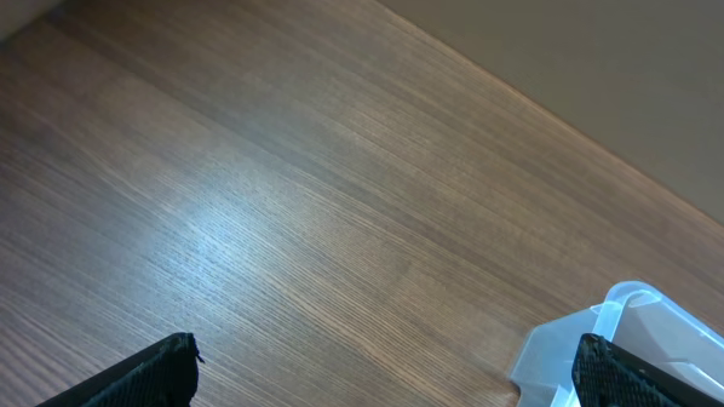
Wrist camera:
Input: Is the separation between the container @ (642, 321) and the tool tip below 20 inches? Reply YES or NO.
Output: YES
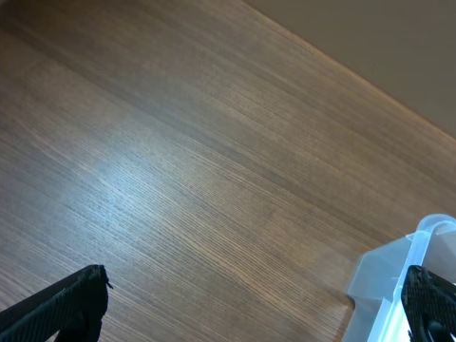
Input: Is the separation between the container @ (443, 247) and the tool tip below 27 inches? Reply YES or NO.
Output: YES
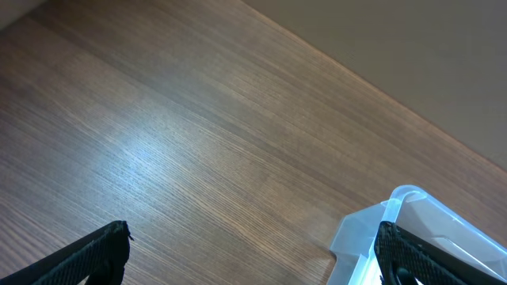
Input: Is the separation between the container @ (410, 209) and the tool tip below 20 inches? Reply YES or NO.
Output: YES
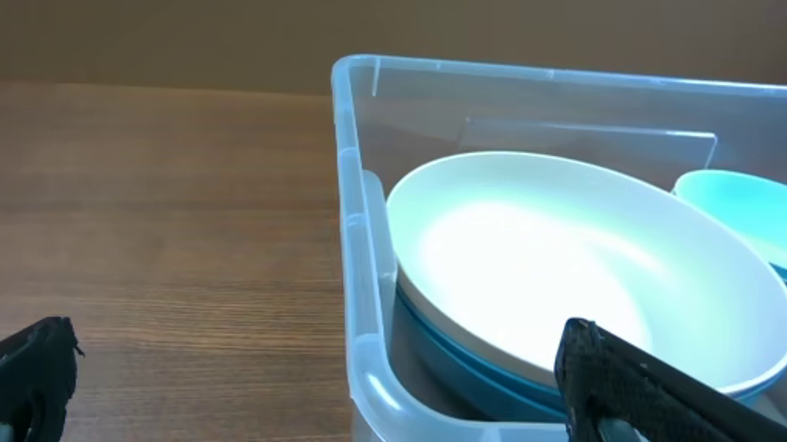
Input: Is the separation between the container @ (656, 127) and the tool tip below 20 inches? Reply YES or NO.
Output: YES
